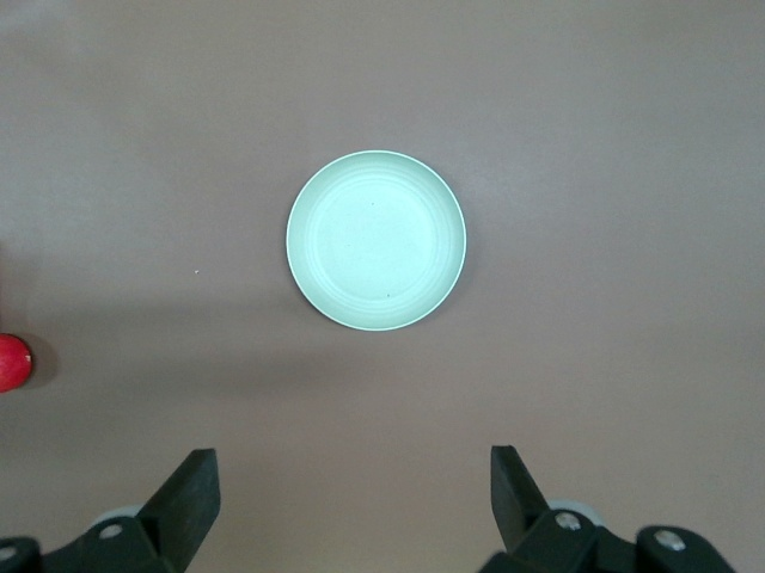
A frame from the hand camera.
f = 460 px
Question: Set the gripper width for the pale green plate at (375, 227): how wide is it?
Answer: My estimate is 22.6 centimetres.

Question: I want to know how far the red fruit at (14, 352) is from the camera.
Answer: The red fruit at (14, 352) sits about 57.1 centimetres away.

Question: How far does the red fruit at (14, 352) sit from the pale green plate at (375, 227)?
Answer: roughly 47.8 centimetres

